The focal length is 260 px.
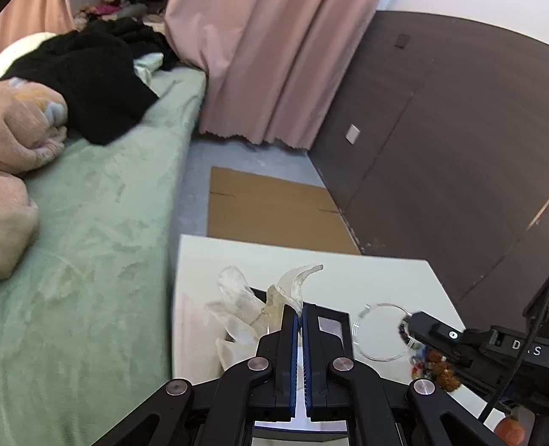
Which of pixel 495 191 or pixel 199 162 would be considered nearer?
pixel 495 191

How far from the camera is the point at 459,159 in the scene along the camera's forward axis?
70.3cm

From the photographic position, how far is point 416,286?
1.240ft

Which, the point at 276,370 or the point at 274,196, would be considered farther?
the point at 274,196

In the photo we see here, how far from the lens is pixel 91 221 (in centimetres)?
27.1

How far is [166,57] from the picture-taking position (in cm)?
89.8

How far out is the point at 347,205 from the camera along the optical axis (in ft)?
4.240

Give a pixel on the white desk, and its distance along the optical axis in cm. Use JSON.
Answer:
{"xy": [402, 285], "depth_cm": 37.0}

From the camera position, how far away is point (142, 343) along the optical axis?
7.73 inches

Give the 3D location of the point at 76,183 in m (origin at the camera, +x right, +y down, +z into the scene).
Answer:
(-0.299, -0.066, 0.308)

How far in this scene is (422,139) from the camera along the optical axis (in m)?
0.867

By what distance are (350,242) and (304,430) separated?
1.101 meters

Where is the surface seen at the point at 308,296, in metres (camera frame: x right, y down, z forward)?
(0.041, 0.088, 0.301)

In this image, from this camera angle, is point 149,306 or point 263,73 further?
point 263,73

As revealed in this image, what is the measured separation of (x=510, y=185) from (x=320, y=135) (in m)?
1.285

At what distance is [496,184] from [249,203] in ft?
3.195

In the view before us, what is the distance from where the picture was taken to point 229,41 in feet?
3.448

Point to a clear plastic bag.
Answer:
(296, 285)

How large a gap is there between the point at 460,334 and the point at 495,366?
0.181 ft
